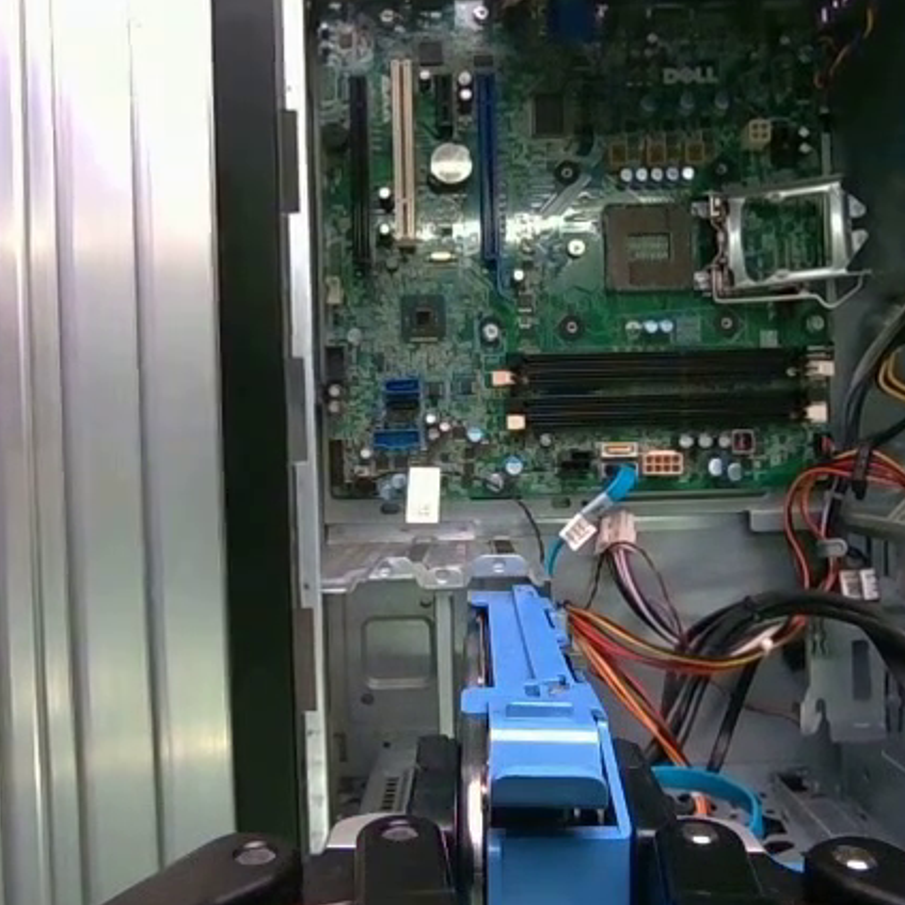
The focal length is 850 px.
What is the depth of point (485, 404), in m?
0.407
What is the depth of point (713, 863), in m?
0.100
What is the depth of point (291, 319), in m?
0.256
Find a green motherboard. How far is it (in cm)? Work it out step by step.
Position in the image: (526, 331)
Endpoints: (570, 41), (577, 494)
Size in pixels = sqrt((577 - 570)^2 + (494 - 41)^2) = 453 px
True size ≈ 21.9 cm
Distance = focal length * true size / size in pixels = 850 * 21.9 / 453 = 41.1 cm
